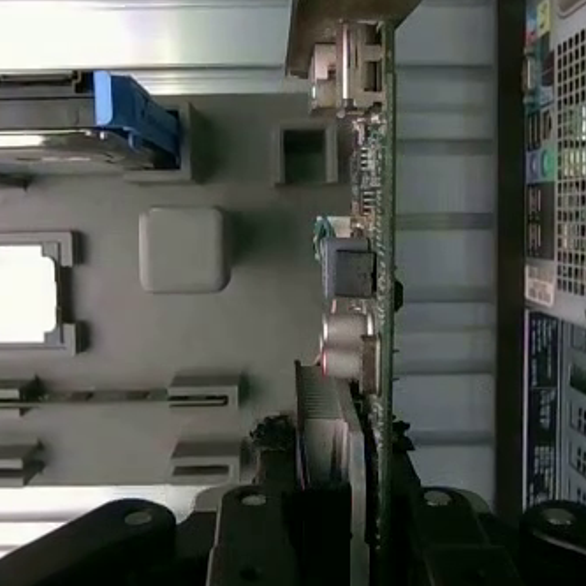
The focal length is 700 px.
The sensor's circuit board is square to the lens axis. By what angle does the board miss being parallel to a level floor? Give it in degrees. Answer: 6 deg.
